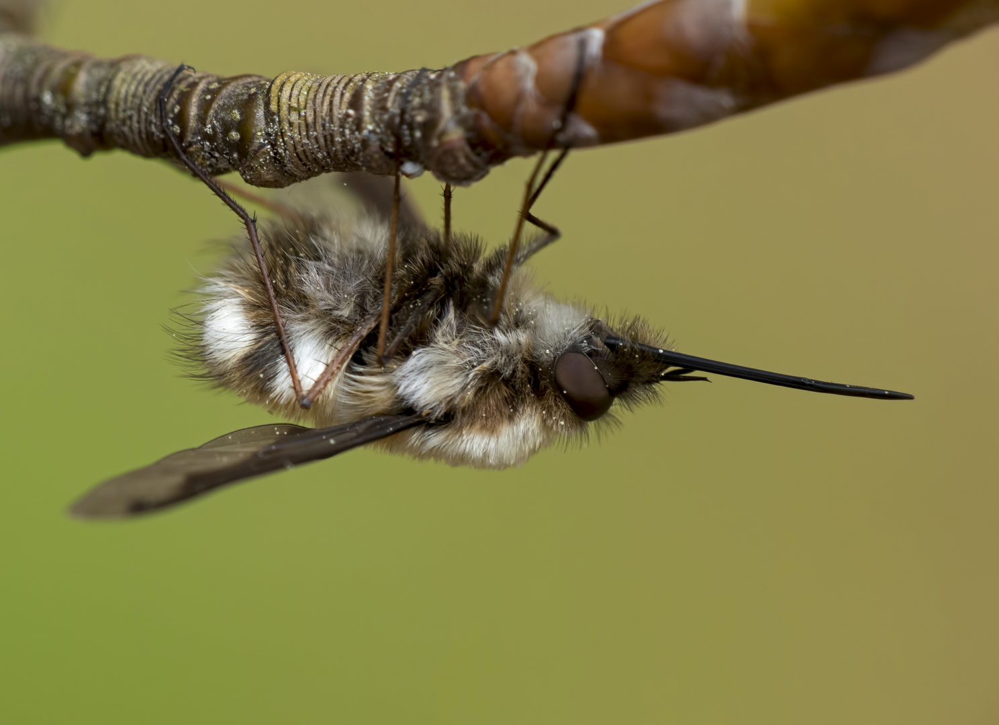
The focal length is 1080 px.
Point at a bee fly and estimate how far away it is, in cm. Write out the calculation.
Position in the image: (407, 350)
Edges: (203, 362), (910, 397)
Size in pixels = √((910 - 203)² + (397 - 362)²) = 708 px
True size ≈ 1.7 cm
Distance = focal length × true size / size in pixels = 1080 × 1.7 / 708 = 2.6 cm
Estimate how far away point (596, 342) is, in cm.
2.7
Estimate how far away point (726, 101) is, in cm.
2.0
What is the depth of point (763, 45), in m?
0.019
